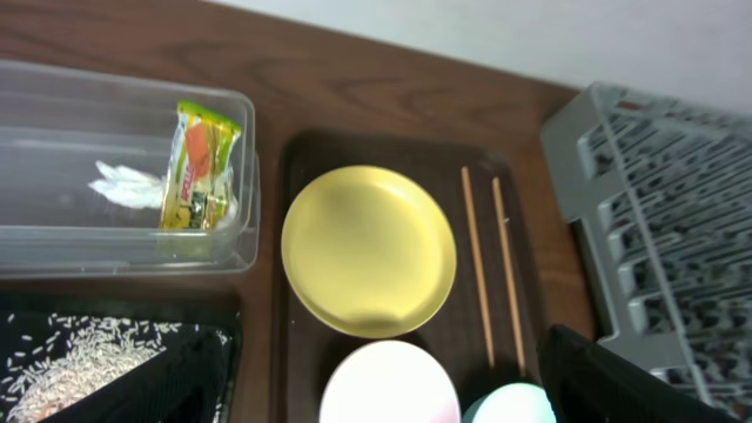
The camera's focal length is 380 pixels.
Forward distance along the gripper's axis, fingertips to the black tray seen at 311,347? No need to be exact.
19 centimetres

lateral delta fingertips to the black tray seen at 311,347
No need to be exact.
Left by 6 centimetres

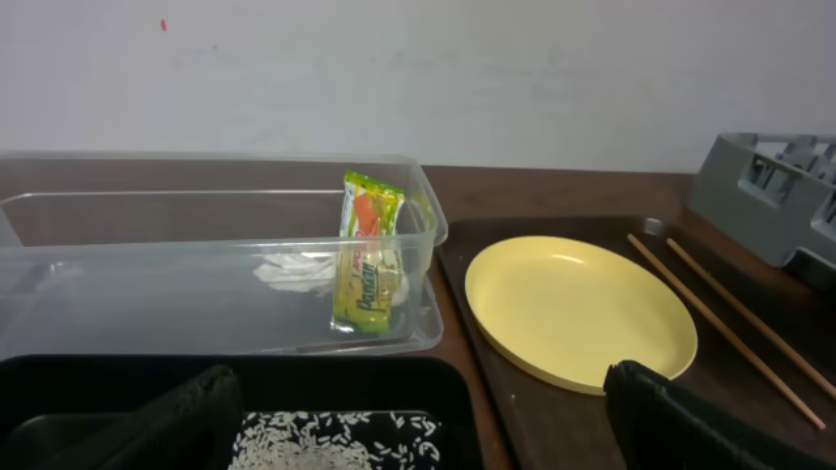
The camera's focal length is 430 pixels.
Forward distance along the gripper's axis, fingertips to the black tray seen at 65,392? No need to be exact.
11 centimetres

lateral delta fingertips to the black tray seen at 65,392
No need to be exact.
Left by 20 centimetres

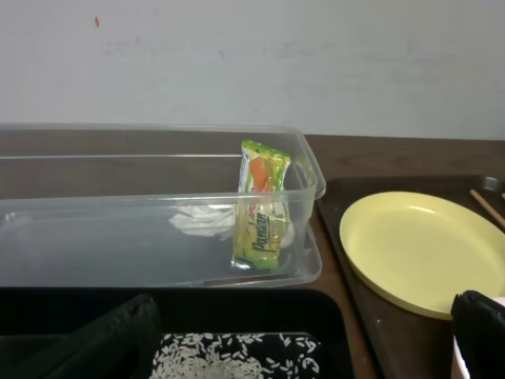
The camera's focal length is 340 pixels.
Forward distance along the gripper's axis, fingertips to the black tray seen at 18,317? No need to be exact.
10 centimetres

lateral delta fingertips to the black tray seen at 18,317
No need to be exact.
Left by 20 centimetres

